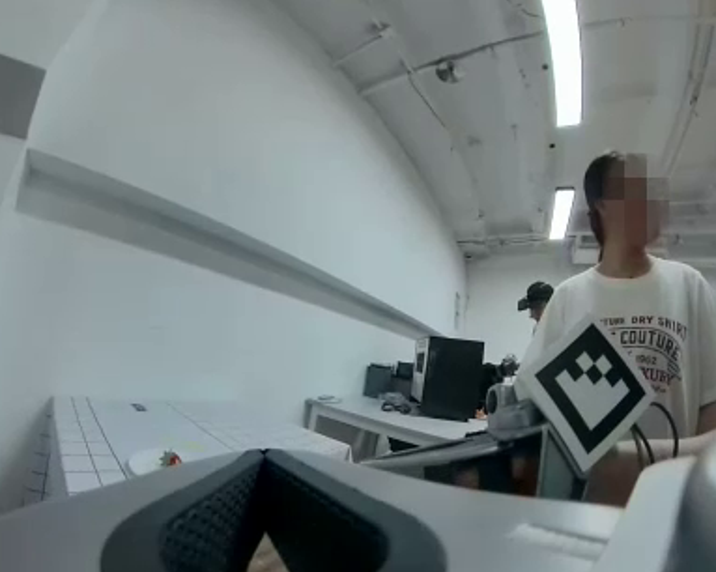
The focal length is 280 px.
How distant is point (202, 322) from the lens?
2.750 ft

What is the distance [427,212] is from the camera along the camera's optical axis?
267.4cm

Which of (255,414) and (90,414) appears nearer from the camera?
(90,414)

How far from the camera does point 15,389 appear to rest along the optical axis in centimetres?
32.0

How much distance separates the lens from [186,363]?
78.2 cm

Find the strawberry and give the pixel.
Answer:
[169, 455]

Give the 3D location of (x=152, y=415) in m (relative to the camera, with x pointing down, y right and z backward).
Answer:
(0.362, -0.553, -0.587)

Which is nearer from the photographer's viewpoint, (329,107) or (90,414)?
(90,414)

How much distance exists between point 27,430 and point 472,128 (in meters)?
3.246

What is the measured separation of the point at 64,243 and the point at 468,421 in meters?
1.967

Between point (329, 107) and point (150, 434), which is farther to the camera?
point (329, 107)

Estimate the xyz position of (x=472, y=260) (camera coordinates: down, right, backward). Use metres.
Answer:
(-0.423, 1.867, -4.754)

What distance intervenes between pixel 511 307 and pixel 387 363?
3.141m

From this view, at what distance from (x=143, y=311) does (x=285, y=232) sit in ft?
1.978

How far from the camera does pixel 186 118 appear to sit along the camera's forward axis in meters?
0.691

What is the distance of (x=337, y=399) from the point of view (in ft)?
5.130

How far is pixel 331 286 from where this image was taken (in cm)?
149.9

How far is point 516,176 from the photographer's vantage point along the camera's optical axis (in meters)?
2.948
